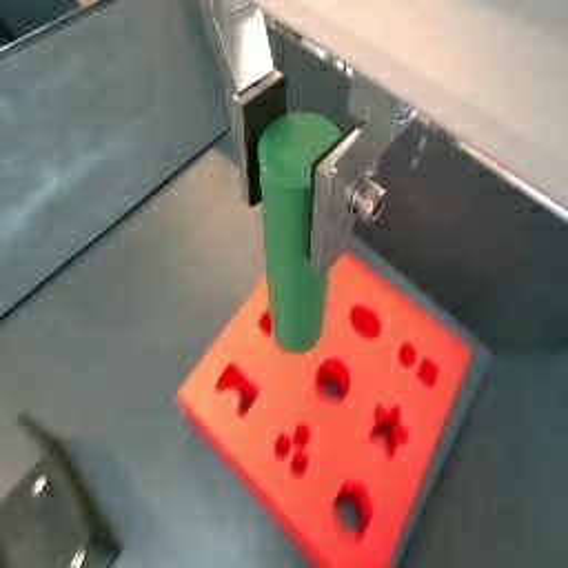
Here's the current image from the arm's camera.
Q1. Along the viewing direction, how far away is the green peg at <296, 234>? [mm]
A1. approx. 136 millimeters

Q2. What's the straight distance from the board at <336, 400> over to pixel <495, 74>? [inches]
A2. approx. 12.8 inches

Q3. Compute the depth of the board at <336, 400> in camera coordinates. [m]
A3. approx. 0.358 meters

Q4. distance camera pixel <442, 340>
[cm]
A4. approx. 38.8 centimeters

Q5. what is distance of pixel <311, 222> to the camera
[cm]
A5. approx. 13.3 centimeters

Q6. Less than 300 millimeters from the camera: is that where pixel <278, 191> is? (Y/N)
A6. Y

